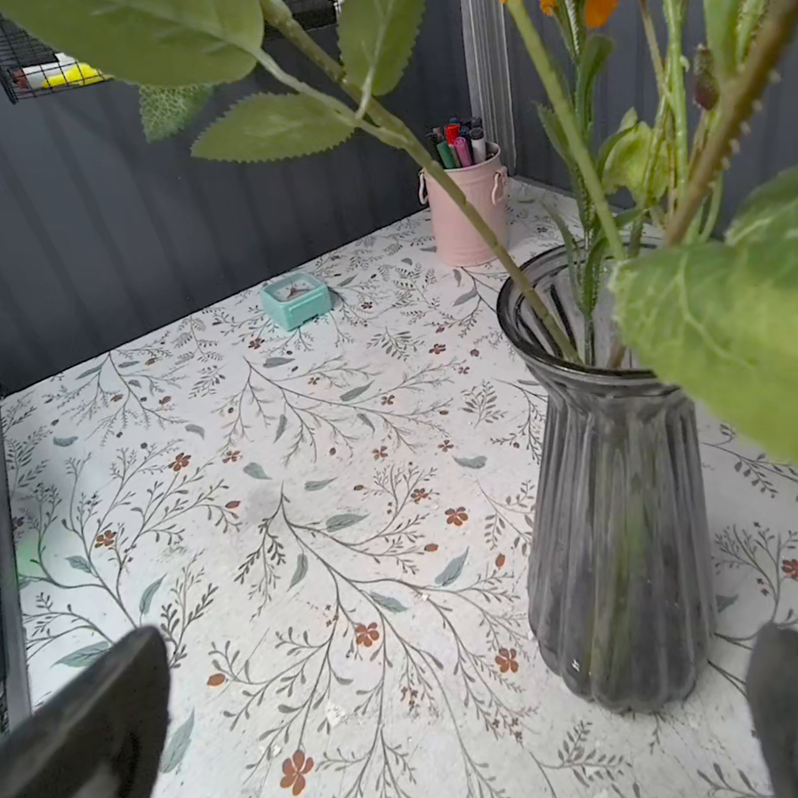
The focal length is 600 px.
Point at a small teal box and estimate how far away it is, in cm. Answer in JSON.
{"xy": [295, 295], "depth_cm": 67.6}
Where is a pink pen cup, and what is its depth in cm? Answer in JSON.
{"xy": [462, 247], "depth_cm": 72.6}
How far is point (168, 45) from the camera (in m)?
0.165
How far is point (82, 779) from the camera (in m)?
0.067
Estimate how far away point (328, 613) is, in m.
0.387
